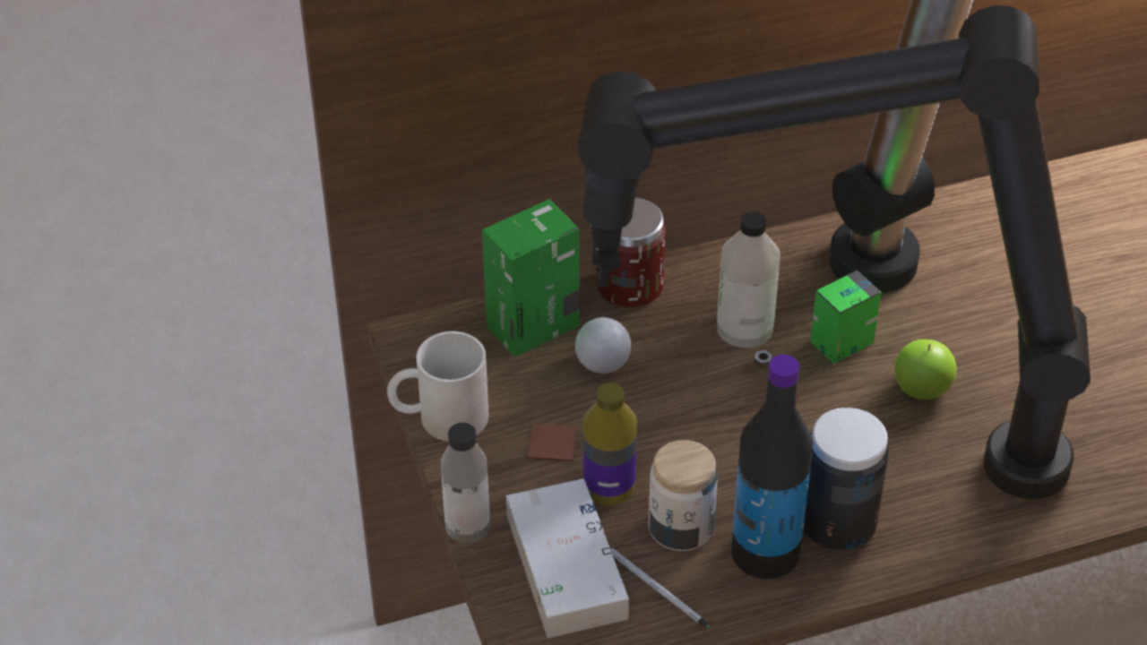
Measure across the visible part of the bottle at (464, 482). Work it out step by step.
Physical size ~ 4.9 cm
Endpoints: (442, 484), (487, 481)
Size in the image = sqrt((487 - 442)**2 + (484 - 481)**2) = 45 px
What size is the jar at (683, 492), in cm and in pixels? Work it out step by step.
Physical size ~ 12.6 cm
Endpoints: (681, 550), (685, 440)
Size in the image = sqrt((685 - 681)**2 + (550 - 440)**2) = 110 px
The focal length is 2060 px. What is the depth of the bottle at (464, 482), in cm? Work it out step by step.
Distance = focal length * physical size / size in the image = 2060 * 4.9 / 45 = 224.3 cm
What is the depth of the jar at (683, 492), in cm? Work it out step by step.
Distance = focal length * physical size / size in the image = 2060 * 12.6 / 110 = 236.0 cm
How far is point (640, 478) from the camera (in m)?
2.364
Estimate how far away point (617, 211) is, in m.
2.130
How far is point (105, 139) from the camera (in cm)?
400.5
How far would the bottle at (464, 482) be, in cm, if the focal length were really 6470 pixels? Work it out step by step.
Distance = focal length * physical size / size in the image = 6470 * 4.9 / 45 = 704.5 cm
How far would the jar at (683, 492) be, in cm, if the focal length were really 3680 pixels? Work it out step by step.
Distance = focal length * physical size / size in the image = 3680 * 12.6 / 110 = 421.5 cm
